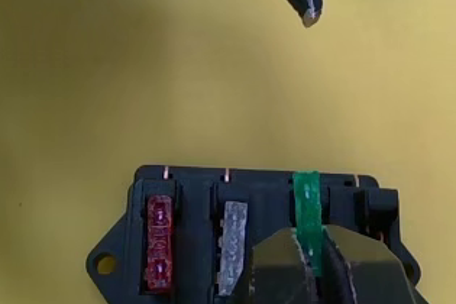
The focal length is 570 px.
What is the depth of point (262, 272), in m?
0.075
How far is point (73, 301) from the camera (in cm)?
14.1
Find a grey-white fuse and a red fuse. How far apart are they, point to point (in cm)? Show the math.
Grey-white fuse: at (229, 248), depth ≈ 13.0 cm
Red fuse: at (157, 243), depth ≈ 12.5 cm
Gap in the image plane ≈ 1.6 cm
Depth gap = 13.0 - 12.5 = 0.5 cm
Straight-line distance = √(gap in the image plane² + depth gap²) = √(1.6² + 0.5²) = 1.7 cm
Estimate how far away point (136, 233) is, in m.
0.128
